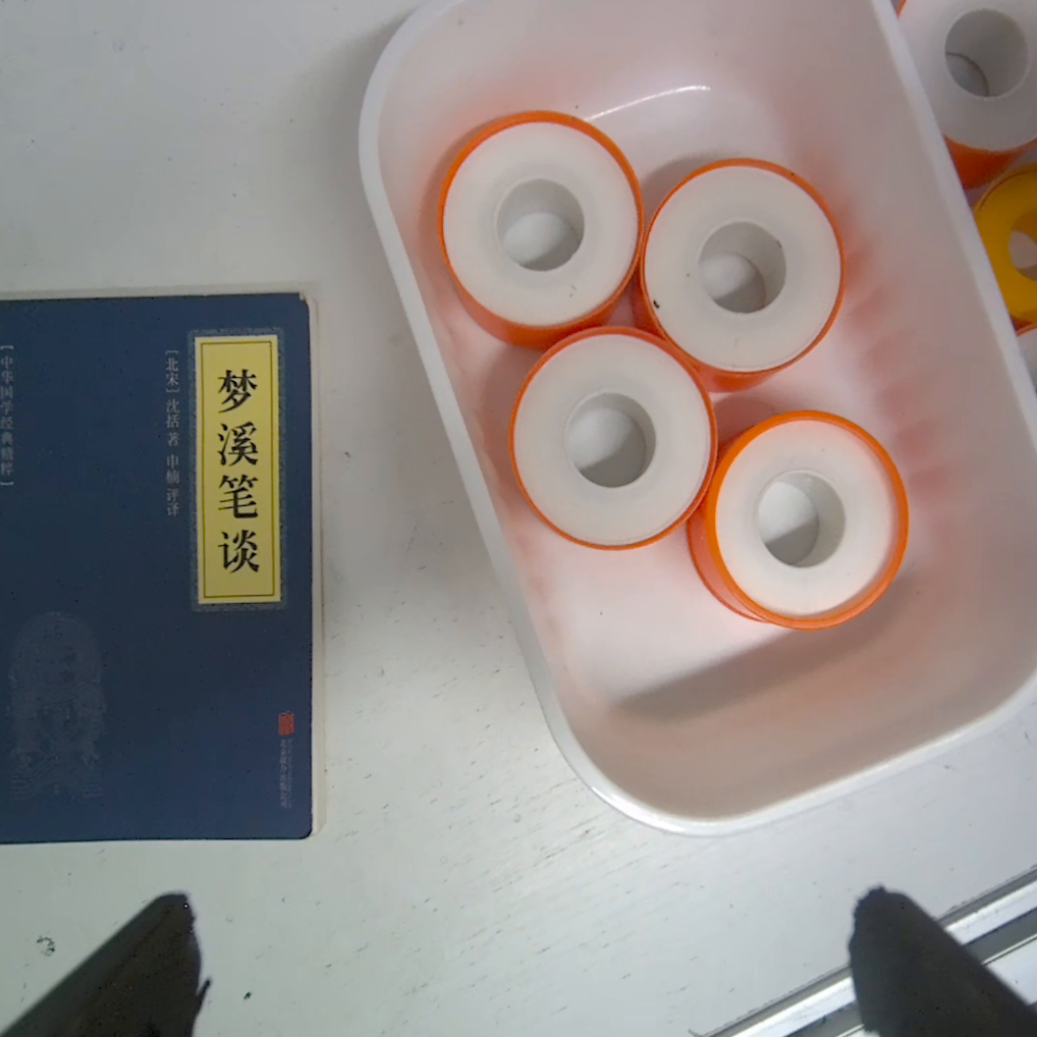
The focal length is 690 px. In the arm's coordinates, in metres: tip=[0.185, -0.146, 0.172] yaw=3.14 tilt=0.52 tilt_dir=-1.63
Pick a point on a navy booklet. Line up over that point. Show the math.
Navy booklet: pixel (141, 505)
Spot straight below the gripper: (535, 710)
Gap right in the image ≈ -0.142 m
Gap up in the image ≈ 0.072 m
Image right, in the arm's axes = (cos(yaw), sin(yaw)) = (cos(3.14), sin(3.14)) = (-1.000, 0.002)
Image up, in the arm's axes = (-sin(yaw), cos(yaw)) = (-0.002, -1.000)
Move = gap right × image right + gap up × image up = -0.142 × (-1.000, 0.002) + 0.072 × (-0.002, -1.000) = (0.142, -0.072) m
Target = tip + move = (0.185, -0.146) + (0.142, -0.072) = (0.327, -0.218) m
Distance to move = √(0.142² + (-0.072)²) = 0.159 m
Lined up already (within 0.02 m)? 0.159 ≥ 0.02, so no
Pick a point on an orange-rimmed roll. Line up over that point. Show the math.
Orange-rimmed roll: pixel (541, 186)
Spot straight below the gripper: (535, 710)
Gap right in the image ≈ 0.004 m
Gap up in the image ≈ 0.174 m
Image right, in the arm's axes = (cos(yaw), sin(yaw)) = (cos(3.14), sin(3.14)) = (-1.000, 0.002)
Image up, in the arm's axes = (-sin(yaw), cos(yaw)) = (-0.002, -1.000)
Move = gap right × image right + gap up × image up = 0.004 × (-1.000, 0.002) + 0.174 × (-0.002, -1.000) = (-0.004, -0.174) m
Target = tip + move = (0.185, -0.146) + (-0.004, -0.174) = (0.181, -0.320) m
Distance to move = √((-0.004)² + (-0.174)²) = 0.174 m
Lined up already (within 0.02 m)? 0.174 ≥ 0.02, so no
